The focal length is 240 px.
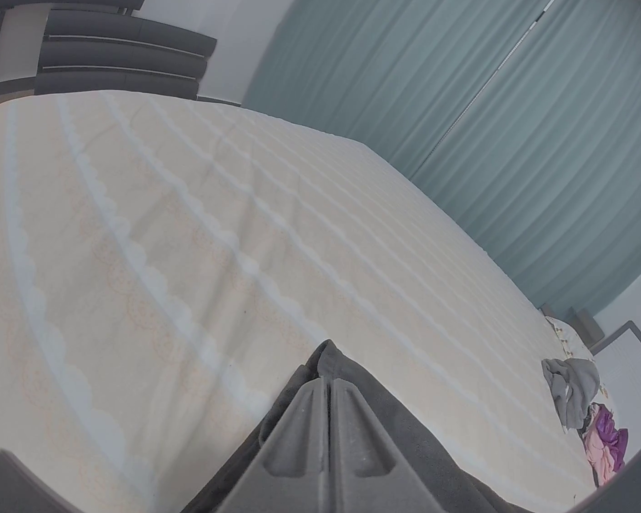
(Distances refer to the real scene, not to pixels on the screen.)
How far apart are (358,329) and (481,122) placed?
1.580 metres

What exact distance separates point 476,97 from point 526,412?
63.03 inches

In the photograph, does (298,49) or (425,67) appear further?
(298,49)

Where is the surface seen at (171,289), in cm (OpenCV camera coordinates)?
(-10.3, 2.2, 14.7)

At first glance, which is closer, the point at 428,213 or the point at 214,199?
the point at 214,199

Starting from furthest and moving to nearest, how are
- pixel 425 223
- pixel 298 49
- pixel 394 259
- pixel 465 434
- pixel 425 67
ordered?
1. pixel 298 49
2. pixel 425 67
3. pixel 425 223
4. pixel 394 259
5. pixel 465 434

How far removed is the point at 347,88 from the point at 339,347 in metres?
1.805

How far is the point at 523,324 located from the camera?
0.606 meters

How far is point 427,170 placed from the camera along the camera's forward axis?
1.393m

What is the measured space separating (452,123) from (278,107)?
134.7cm

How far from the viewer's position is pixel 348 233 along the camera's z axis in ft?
1.115

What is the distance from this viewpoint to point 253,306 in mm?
175

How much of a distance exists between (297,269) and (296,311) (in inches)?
1.98

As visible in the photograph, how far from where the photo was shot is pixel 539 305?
126.2 cm

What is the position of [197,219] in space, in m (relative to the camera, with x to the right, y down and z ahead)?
(-0.114, -0.035, 0.204)

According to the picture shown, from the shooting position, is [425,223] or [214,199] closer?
[214,199]

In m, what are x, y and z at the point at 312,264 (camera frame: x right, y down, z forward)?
(-0.008, 0.009, 0.248)

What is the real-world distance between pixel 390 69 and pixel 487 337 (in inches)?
66.02

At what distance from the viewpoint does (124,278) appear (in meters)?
0.132

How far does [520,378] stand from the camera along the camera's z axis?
32.8cm

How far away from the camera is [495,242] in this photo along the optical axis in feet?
4.302

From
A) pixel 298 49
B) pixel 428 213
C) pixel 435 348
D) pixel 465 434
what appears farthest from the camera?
pixel 298 49

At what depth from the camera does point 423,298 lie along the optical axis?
33.0 cm
